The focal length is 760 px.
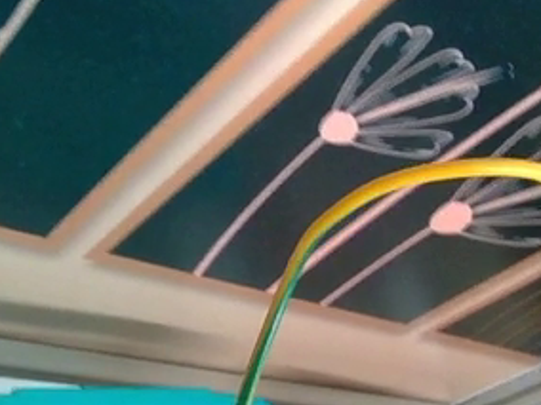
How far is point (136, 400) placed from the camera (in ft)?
1.438

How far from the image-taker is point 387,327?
2.188 feet

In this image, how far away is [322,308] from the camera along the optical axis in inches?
24.03

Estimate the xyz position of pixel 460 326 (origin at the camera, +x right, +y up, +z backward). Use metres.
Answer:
(0.171, -0.113, -0.695)

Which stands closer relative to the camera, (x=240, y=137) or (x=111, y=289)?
(x=240, y=137)

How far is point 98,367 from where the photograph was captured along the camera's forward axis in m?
0.571

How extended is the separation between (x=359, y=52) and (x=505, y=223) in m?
0.235

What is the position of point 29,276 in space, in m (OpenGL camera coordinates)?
(-0.157, -0.048, -0.480)

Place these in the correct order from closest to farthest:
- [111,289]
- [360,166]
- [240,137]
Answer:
[240,137] → [360,166] → [111,289]

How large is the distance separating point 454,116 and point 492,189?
9.3 centimetres

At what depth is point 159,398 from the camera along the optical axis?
452 millimetres

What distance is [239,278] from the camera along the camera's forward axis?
21.23 inches

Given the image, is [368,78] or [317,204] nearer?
[368,78]

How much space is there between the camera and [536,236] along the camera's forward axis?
0.574 m

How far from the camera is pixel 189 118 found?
1.264 feet

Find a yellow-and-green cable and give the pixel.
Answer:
(437, 175)

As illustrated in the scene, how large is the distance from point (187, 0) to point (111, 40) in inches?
1.54

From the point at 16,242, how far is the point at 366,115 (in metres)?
0.219
